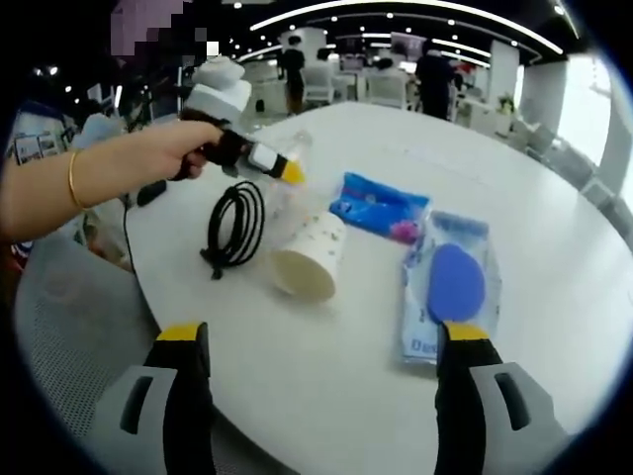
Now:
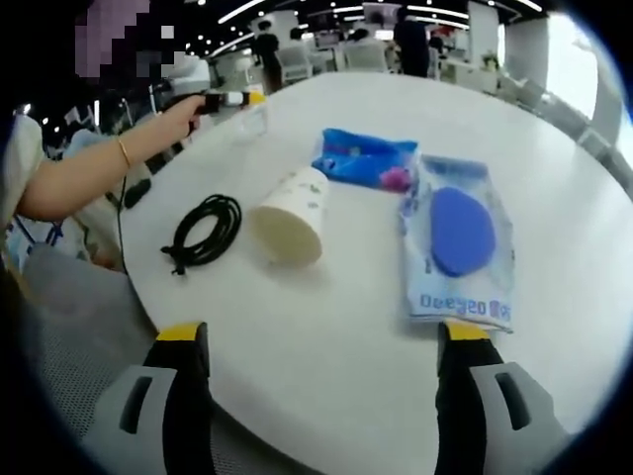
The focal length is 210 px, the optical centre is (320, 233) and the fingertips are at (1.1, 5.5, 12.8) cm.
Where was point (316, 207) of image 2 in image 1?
[335, 255]
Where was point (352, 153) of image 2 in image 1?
[368, 200]
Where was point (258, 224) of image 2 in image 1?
[281, 262]
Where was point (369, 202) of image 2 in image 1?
[378, 250]
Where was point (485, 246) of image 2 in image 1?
[474, 301]
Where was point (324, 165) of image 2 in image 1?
[341, 208]
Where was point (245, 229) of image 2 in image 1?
[268, 261]
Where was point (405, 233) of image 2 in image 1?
[406, 283]
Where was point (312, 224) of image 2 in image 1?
[330, 270]
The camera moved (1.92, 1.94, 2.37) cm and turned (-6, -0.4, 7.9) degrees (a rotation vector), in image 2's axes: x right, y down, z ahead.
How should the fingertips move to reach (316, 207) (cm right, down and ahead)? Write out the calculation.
Match in image 1: (335, 255)
Lens distortion: small
With the camera's turn undone = (335, 255) rotated by (6, 0.4, -7.9) degrees = (338, 231)
Disparity in y = 231 - 207 = 24 px
Pixels from centre = 231 - 233 = -2 px
Depth = (focal length · move down - pixels from centre · move ahead) / disparity = (210 · 1.94 - (-2) · 2.37) / 24 = (407.4 - (-4.74)) / 24 = 412.14 / 24 = 17.2 cm
Right of the camera = (x - centre x) · depth / focal length = (316 - 320) · 17.2 / 210 = -0.3 cm
Down from the camera = (y - centre y) · depth / focal length = (207 - 233) · 17.2 / 210 = -2.1 cm
From the fingertips = (right, down, depth) - fingertips = (-0.3, -2.1, 17.2) - (1.1, 5.5, 12.8) = (-1.4, -7.6, 4.4) cm
Is that point where the fingertips would close? no
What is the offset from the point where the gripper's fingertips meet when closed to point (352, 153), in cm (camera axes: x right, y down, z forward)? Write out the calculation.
Match in image 1: (368, 200)
Lens distortion: too large to triangulate
Depth ≈ 26.9 cm
Right of the camera ≈ 4.3 cm
Down from the camera ≈ -10.8 cm
From the fingertips = (right, down, depth) - fingertips = (4.3, -10.8, 26.9) - (1.1, 5.5, 12.8) = (3.2, -16.3, 14.1) cm
Is that point where the fingertips would close? no
